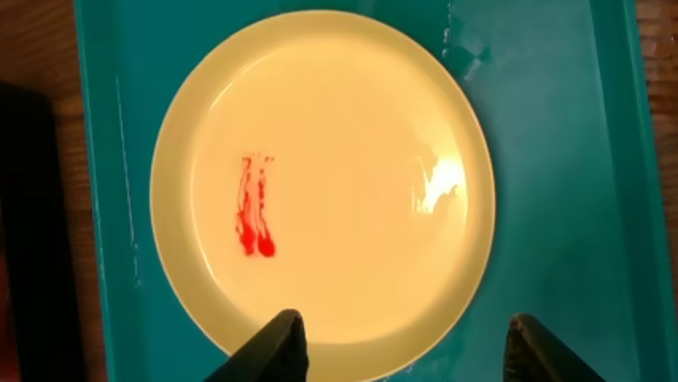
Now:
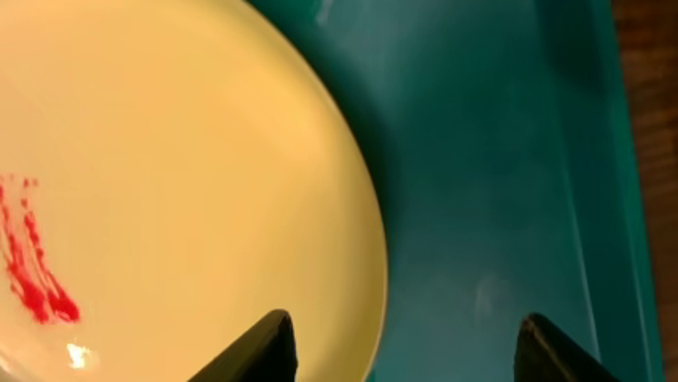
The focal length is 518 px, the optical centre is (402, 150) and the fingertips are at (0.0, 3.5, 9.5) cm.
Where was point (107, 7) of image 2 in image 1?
[345, 58]
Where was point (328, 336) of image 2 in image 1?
[436, 294]
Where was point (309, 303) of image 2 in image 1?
[428, 268]
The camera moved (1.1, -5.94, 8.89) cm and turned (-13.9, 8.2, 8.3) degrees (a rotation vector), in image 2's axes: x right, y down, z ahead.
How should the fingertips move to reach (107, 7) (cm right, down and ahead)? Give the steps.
In image 1: (345, 58)
Lens distortion: small
Without the rotation = (345, 58) rotated by (13.9, -8.2, -8.3) degrees = (237, -69)
Parallax in x = 237 - 107 = 130 px
Pixels from centre = 237 - 402 = -165 px
Depth = (focal length × move right - pixels from centre × move ahead) / parallax = (518 × 1.1 - (-165) × 8.89) / 130 = (569.8 - (-1466.85)) / 130 = 2036.65 / 130 = 15.7 cm
Right of the camera = (x - centre x) × depth / focal length = (107 - 402) × 15.7 / 518 = -8.9 cm
Down from the camera = (y - centre y) × depth / focal length = (7 - 150) × 15.7 / 518 = -4.3 cm
From the fingertips = (right, down, depth) - fingertips = (-8.9, -4.3, 15.7) - (0.0, 3.5, 9.5) = (-8.9, -7.8, 6.2) cm
Is that point where the fingertips would close? no
